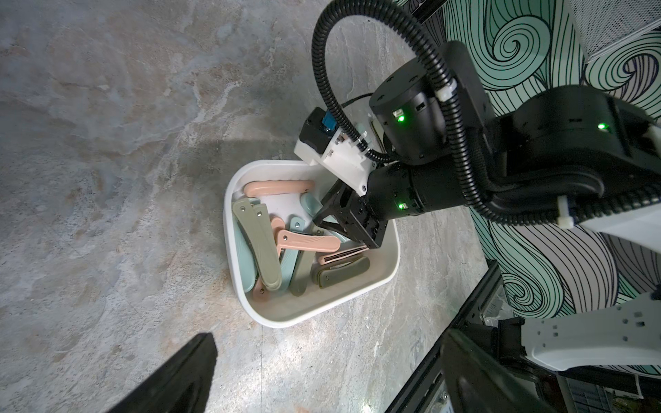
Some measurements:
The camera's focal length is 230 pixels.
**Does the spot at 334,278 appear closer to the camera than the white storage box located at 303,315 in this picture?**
no

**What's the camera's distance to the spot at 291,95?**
The camera is 0.372 m from the spot at 291,95.

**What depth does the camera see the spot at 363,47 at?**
It's about 0.519 m away.

